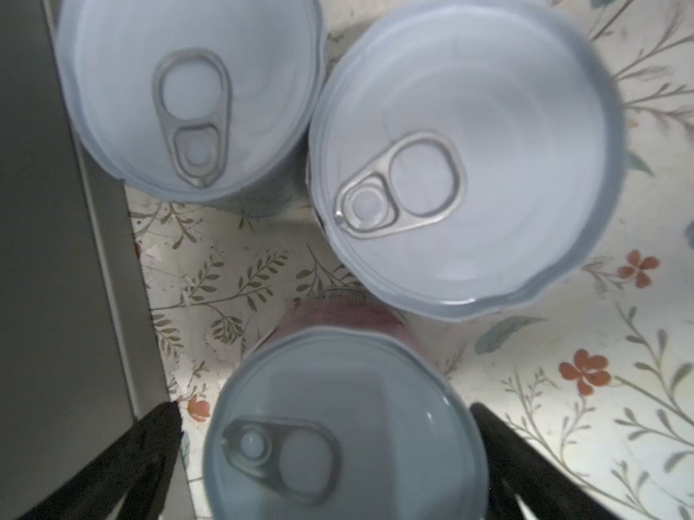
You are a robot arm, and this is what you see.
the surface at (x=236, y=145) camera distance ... 0.08 m
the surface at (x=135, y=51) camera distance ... 0.07 m
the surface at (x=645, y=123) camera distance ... 0.13 m
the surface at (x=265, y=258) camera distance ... 0.14 m
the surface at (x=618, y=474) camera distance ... 0.14 m
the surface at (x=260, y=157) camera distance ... 0.08 m
